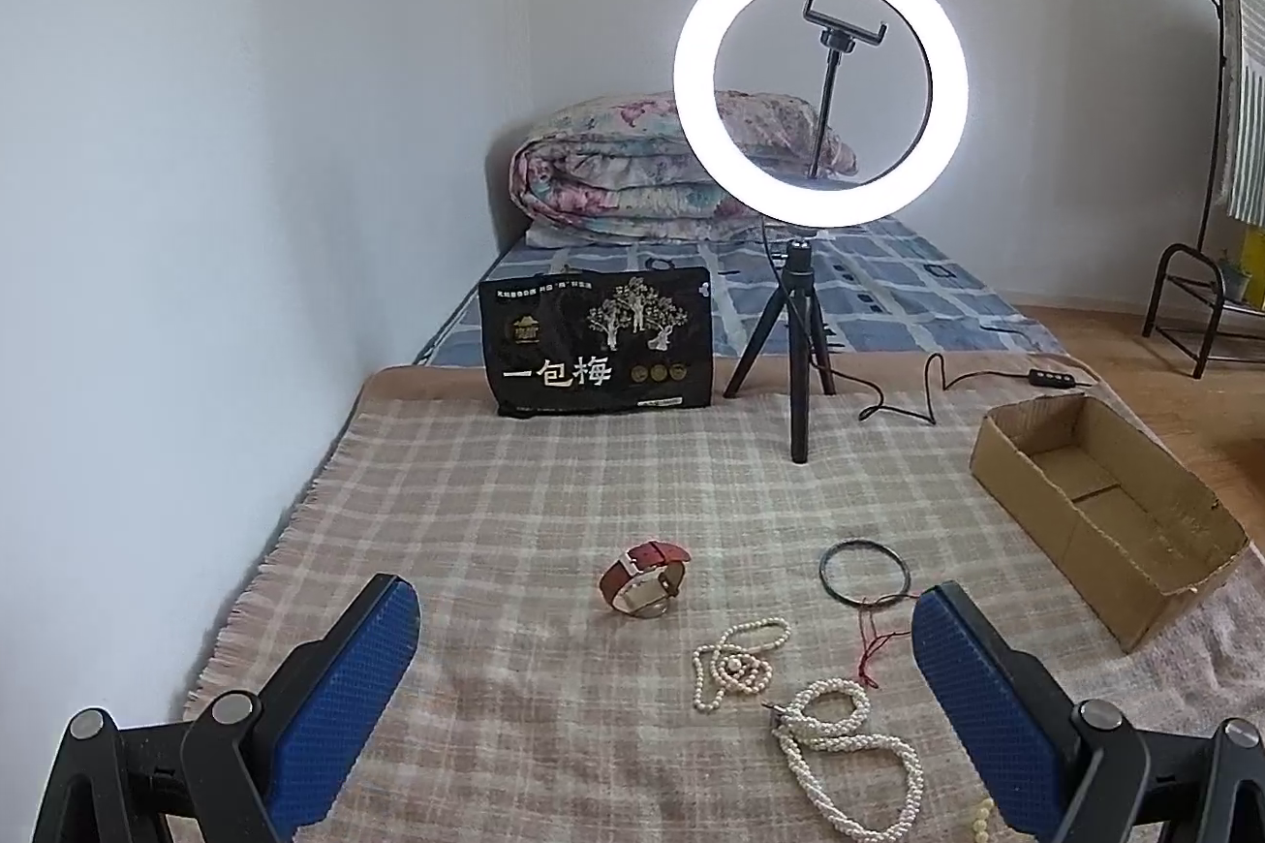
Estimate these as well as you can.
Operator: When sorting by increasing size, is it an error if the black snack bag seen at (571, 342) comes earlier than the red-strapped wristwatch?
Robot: yes
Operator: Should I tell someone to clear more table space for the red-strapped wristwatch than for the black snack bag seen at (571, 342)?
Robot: no
